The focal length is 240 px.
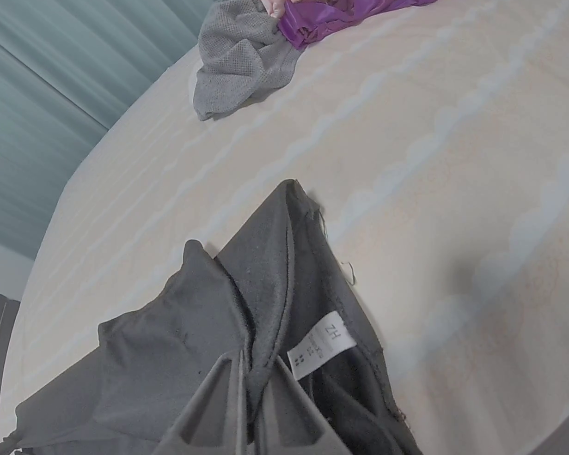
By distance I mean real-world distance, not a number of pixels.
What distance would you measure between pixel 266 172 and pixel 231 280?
0.314 ft

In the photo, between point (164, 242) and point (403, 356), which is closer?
point (403, 356)

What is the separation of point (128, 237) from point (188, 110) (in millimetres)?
246

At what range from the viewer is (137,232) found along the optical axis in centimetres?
25.3

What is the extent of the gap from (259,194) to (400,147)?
105mm

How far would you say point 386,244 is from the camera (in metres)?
0.12

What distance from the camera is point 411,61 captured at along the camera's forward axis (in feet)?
0.58

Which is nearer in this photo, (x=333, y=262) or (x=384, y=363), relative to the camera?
(x=384, y=363)

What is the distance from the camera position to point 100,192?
43.5cm

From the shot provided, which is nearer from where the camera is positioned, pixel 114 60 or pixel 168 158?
pixel 168 158

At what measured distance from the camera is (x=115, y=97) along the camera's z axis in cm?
108.7

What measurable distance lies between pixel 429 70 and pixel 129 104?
156.3 centimetres

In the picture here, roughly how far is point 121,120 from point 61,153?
2.535 feet

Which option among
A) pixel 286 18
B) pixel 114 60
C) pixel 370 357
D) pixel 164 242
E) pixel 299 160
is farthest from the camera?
pixel 114 60

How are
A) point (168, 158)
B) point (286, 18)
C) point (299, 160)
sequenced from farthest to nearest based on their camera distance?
point (168, 158), point (286, 18), point (299, 160)

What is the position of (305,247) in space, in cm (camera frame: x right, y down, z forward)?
(1.1, 1.0, 12.4)

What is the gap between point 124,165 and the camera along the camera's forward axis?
1.391 ft

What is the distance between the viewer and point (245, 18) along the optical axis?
0.23 meters

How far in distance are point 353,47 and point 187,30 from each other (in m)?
1.33

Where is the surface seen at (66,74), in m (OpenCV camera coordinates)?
(-1.180, -0.886, 0.853)

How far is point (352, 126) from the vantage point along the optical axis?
17.2 cm

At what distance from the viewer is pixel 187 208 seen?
0.22 meters

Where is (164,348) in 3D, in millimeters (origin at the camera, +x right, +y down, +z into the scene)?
(-77, 81, 135)
